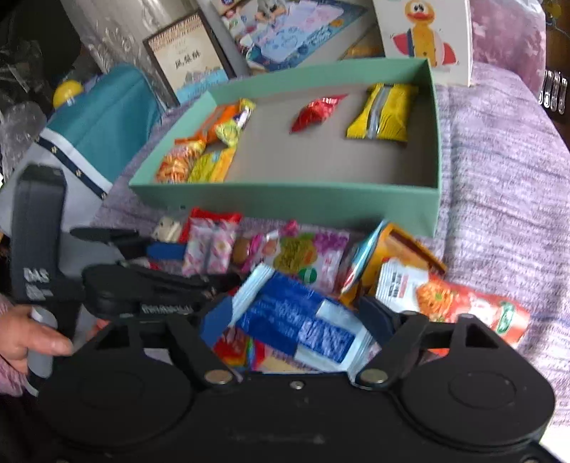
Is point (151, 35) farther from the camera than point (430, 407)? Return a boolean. True
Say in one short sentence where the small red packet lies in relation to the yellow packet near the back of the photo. The small red packet is to the left of the yellow packet, inside the open box.
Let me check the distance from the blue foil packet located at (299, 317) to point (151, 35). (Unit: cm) It's about 68.7 cm.
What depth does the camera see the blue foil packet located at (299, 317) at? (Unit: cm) It's 16.0 cm away.
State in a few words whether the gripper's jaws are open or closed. The jaws are open.
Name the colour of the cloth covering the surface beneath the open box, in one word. Grey
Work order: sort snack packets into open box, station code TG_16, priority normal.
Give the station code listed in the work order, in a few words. Station code TG_16
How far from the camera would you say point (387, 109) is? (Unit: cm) 26.6 cm or so.
